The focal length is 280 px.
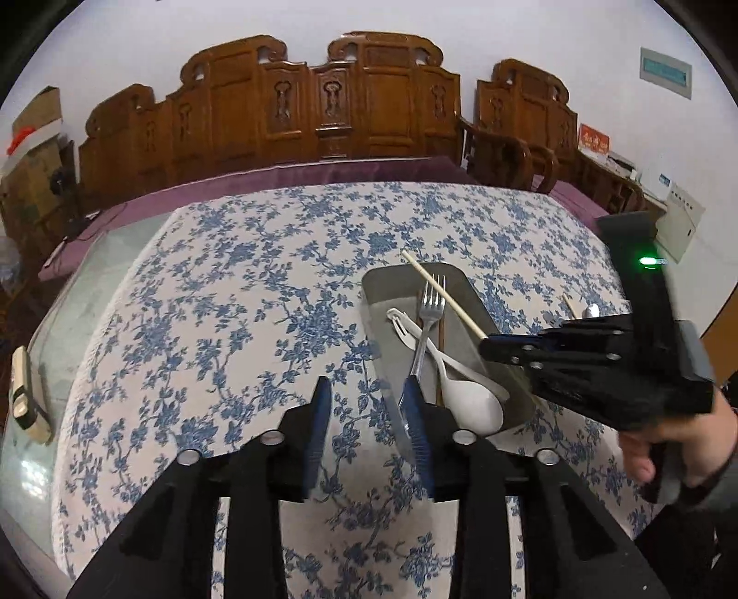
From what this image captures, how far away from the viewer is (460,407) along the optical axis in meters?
0.23

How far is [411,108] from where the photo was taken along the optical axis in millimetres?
1034

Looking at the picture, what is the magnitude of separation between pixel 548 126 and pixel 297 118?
4.339 ft

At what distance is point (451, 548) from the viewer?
0.545ft

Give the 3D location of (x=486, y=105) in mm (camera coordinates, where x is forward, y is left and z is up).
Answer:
(1038, -584, 1032)

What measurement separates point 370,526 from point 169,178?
5.015 ft

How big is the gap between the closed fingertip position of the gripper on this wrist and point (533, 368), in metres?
0.10

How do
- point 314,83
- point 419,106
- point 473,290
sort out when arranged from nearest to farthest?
point 473,290
point 314,83
point 419,106

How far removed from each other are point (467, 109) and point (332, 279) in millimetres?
1323

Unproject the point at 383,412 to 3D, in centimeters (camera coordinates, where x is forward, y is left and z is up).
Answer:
(25.8, -1.4, -9.4)

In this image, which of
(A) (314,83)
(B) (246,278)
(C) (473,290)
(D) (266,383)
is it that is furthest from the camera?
(A) (314,83)

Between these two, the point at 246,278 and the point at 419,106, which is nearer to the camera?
the point at 246,278

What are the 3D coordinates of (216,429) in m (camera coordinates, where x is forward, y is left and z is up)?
(0.232, 0.149, -0.114)

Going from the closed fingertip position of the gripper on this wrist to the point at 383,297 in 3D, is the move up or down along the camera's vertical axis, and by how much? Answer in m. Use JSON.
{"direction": "up", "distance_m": 0.055}

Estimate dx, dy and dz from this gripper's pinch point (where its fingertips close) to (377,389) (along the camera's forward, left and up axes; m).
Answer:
(0.144, -0.009, -0.040)

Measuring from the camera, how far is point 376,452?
23.0 cm

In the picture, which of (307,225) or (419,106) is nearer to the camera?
(307,225)

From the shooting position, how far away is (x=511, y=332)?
0.33 meters

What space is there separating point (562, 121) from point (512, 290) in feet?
5.04

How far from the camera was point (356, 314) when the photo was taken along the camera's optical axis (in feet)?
1.12

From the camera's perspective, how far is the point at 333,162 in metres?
1.07

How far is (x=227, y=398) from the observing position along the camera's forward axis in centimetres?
25.7

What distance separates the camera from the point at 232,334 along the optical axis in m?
0.31

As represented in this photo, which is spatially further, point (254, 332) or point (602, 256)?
point (602, 256)

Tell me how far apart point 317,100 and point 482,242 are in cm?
104.1

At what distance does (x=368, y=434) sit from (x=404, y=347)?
106mm

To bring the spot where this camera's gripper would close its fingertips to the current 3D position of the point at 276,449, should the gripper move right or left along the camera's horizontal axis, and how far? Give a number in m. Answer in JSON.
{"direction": "left", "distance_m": 0.026}
